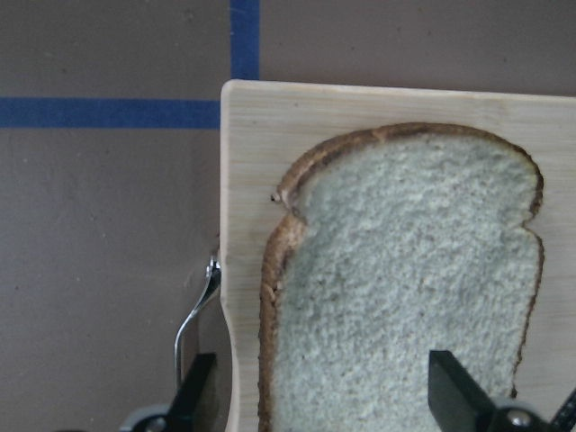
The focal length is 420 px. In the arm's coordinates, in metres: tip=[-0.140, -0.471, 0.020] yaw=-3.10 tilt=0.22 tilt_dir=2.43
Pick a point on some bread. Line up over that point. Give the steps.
Bread: at (402, 254)
Spot straight below the gripper: (321, 369)
Gap right in the image ≈ 0.029 m
Gap up in the image ≈ 0.047 m
Image right, in the arm's axes = (cos(yaw), sin(yaw)) = (cos(-3.10), sin(-3.10)) = (-0.999, -0.042)
Image up, in the arm's axes = (-sin(yaw), cos(yaw)) = (0.042, -0.999)
Move = gap right * image right + gap up * image up = 0.029 * (-0.999, -0.042) + 0.047 * (0.042, -0.999) = (-0.027, -0.048) m
New position = tip + move = (-0.140, -0.471) + (-0.027, -0.048) = (-0.167, -0.519) m
Length of the move = sqrt((-0.027)^2 + (-0.048)^2) = 0.055 m
Lined up to begin with (within 0.02 m)? 0.055 >= 0.02, so no
